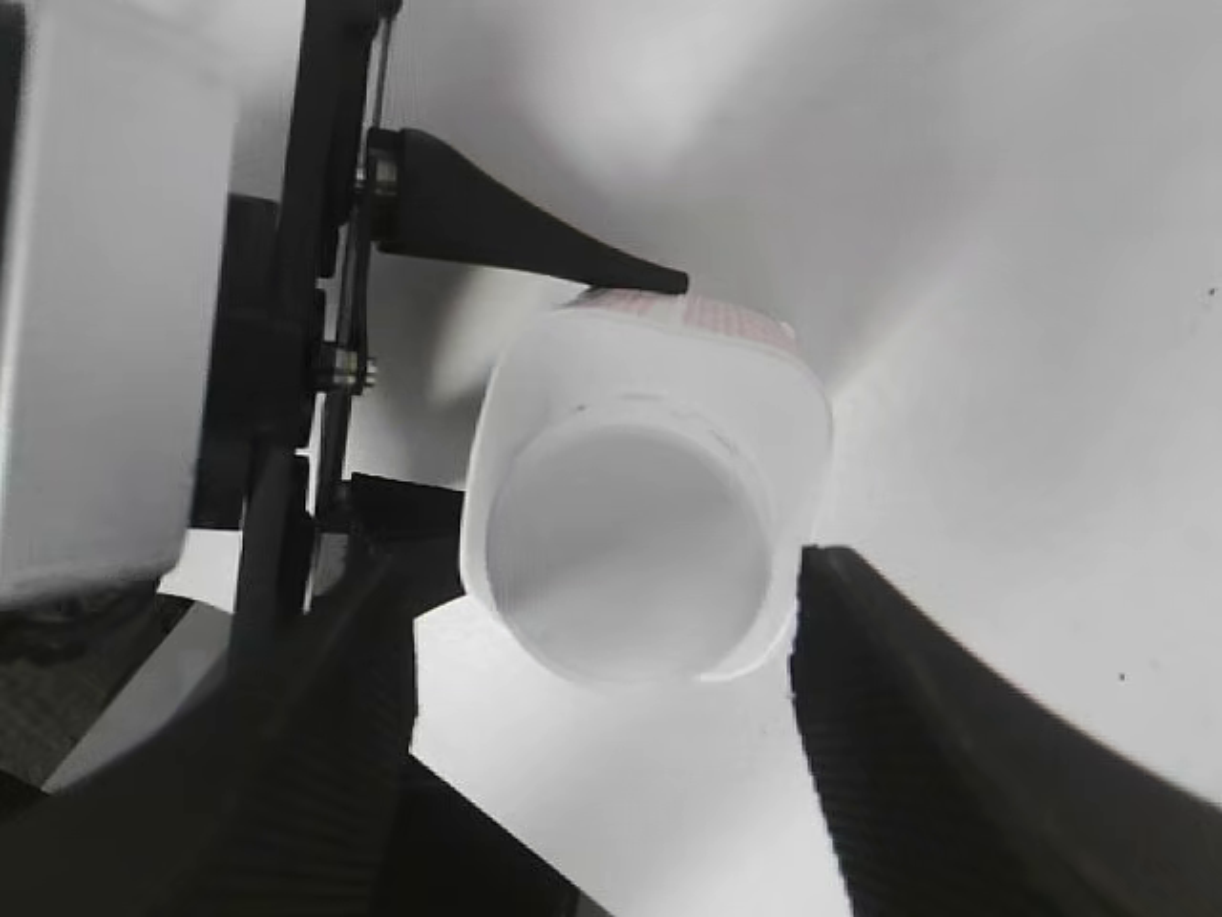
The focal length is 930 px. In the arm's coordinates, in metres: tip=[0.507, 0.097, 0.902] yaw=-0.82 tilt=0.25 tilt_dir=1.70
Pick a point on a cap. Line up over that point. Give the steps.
Cap: at (638, 547)
Going straight down, the gripper lands at: (610, 610)
Gap right in the image ~ 0.004 m
Gap up in the image ~ 0.009 m
Image right, in the arm's axes = (cos(yaw), sin(yaw)) = (cos(-0.82), sin(-0.82)) = (0.682, -0.731)
Image up, in the arm's axes = (-sin(yaw), cos(yaw)) = (0.731, 0.682)
Move = gap right * image right + gap up * image up = 0.004 * (0.682, -0.731) + 0.009 * (0.731, 0.682) = (0.009, 0.003) m
New position = tip + move = (0.507, 0.097) + (0.009, 0.003) = (0.516, 0.100) m
Length of the move = sqrt(0.009**2 + 0.003**2) = 0.009 m
Already lined up (within 0.02 m)? 0.009 < 0.02, so yes
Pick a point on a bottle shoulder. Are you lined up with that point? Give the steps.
Bottle shoulder: at (762, 402)
Going straight down, the gripper lands at: (610, 610)
Gap right in the image ~ 0.018 m
Gap up in the image ~ 0.021 m
Image right, in the arm's axes = (cos(yaw), sin(yaw)) = (cos(-0.82), sin(-0.82)) = (0.682, -0.731)
Image up, in the arm's axes = (-sin(yaw), cos(yaw)) = (0.731, 0.682)
Move = gap right * image right + gap up * image up = 0.018 * (0.682, -0.731) + 0.021 * (0.731, 0.682) = (0.028, 0.001) m
New position = tip + move = (0.507, 0.097) + (0.028, 0.001) = (0.535, 0.098) m
Length of the move = sqrt(0.028**2 + 0.001**2) = 0.028 m
Lined up (within 0.02 m)? 0.028 >= 0.02, so no
